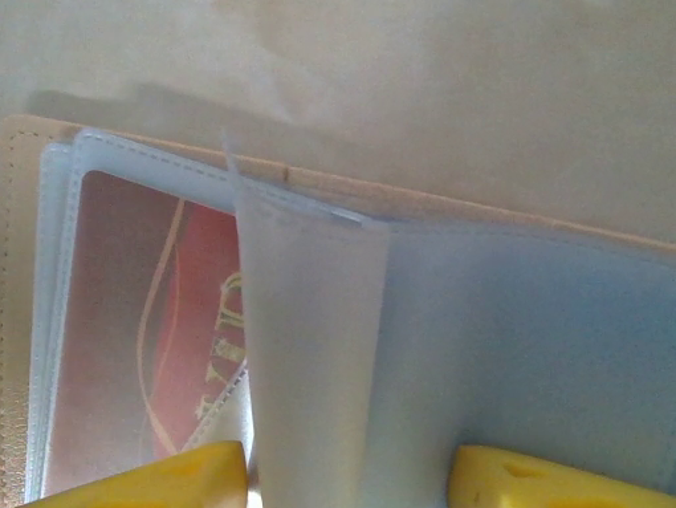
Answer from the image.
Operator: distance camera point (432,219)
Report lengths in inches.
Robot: Point (432,219) sits about 3.4 in away.
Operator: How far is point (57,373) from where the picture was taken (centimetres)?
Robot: About 10.8 cm.
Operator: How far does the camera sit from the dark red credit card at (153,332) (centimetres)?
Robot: That's 9.9 cm.
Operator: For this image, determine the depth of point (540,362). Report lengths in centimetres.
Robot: I'd say 7.9 cm.
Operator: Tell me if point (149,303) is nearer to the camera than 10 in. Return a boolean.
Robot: true
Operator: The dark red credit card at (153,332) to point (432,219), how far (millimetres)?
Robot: I'd say 56 mm.
